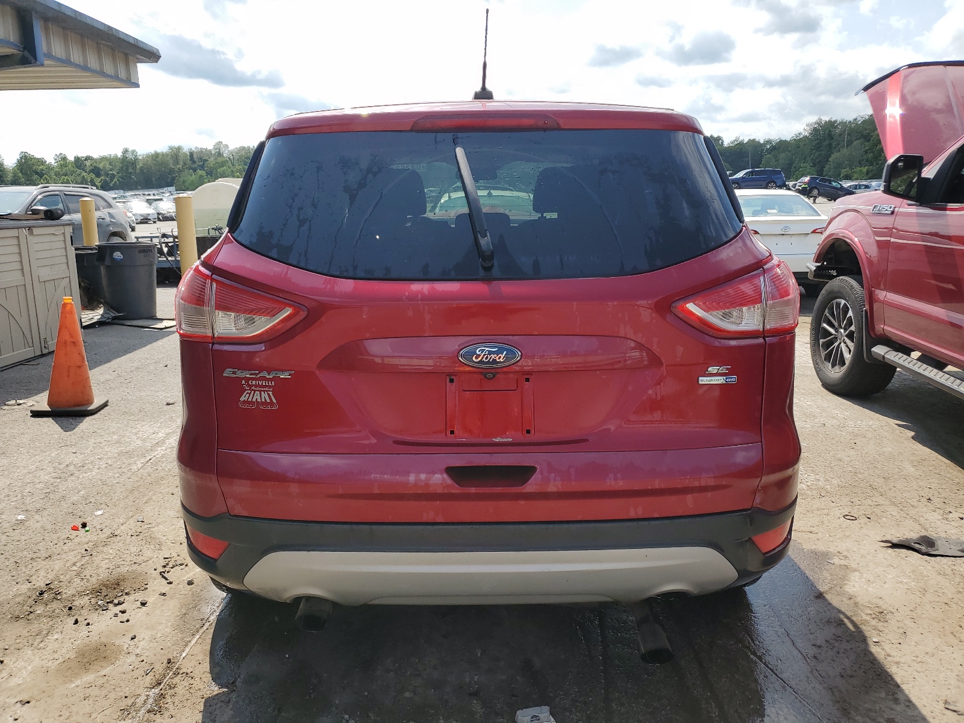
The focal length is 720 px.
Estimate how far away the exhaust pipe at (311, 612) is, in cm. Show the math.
Endpoints: (318, 597), (307, 631)
Real span: about 9.3 cm
Apparent span = sqrt((318 - 307)^2 + (631 - 597)^2) = 36 px
Distance from the camera = focal length * real span / apparent span = 720 * 9.3 / 36 = 186.0 cm
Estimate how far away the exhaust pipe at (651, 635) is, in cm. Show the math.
Endpoints: (645, 601), (658, 663)
Real span: about 16.0 cm
Apparent span = sqrt((658 - 645)^2 + (663 - 601)^2) = 63 px
Distance from the camera = focal length * real span / apparent span = 720 * 16.0 / 63 = 182.9 cm
